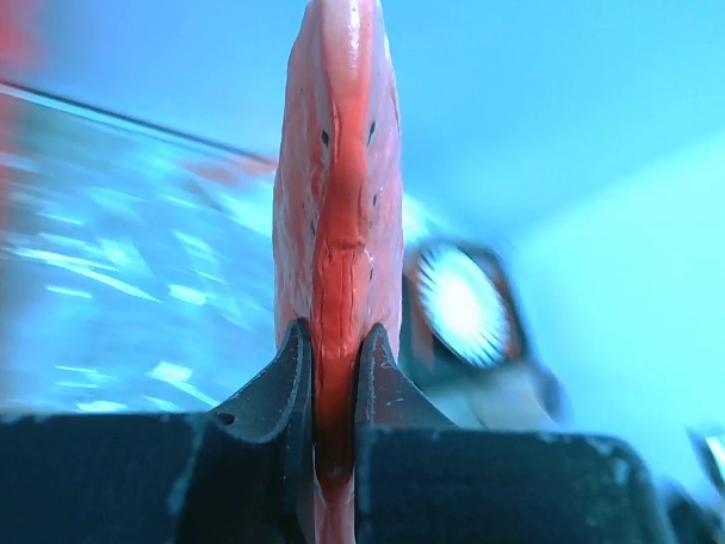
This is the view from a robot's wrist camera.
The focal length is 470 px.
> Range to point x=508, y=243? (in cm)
100.3 cm
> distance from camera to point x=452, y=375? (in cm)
73.8 cm
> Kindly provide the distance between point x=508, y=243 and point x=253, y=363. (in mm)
664 mm
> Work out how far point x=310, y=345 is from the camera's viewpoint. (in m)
0.116 m
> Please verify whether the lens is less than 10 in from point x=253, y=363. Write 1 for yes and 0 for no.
0
